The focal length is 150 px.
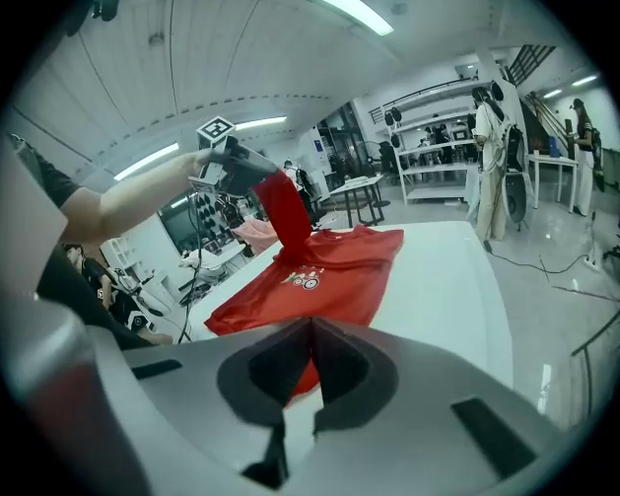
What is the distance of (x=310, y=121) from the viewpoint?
3.60 metres

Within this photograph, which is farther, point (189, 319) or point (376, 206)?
point (376, 206)

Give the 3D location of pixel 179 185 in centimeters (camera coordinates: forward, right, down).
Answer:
(24.2, -27.7, -13.0)

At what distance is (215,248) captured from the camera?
3.77m

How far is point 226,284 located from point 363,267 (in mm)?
521

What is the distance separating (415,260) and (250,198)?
4.75 meters

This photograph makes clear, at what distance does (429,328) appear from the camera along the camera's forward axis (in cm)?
16.3

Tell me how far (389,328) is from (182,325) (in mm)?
2793

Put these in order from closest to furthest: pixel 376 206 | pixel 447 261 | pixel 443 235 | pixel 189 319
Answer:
pixel 447 261 → pixel 443 235 → pixel 189 319 → pixel 376 206

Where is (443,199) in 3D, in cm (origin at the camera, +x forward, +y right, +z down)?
(218.5, 253.2, -90.6)

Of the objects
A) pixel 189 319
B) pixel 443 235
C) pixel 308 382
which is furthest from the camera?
pixel 189 319

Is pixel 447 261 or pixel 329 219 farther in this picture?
pixel 329 219

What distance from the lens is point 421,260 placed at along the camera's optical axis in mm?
283

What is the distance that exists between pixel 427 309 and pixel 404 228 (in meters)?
0.31

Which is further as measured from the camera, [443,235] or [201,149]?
[443,235]

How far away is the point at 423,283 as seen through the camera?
0.23 metres

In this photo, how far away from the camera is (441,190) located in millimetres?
2137

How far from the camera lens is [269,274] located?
0.47 meters

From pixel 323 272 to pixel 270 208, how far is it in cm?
21.3

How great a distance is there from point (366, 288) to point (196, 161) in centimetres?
42.1

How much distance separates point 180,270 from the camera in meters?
3.19

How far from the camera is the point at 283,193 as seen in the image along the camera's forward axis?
0.35m

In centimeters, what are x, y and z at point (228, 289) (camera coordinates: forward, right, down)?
(50.9, -30.6, 15.6)
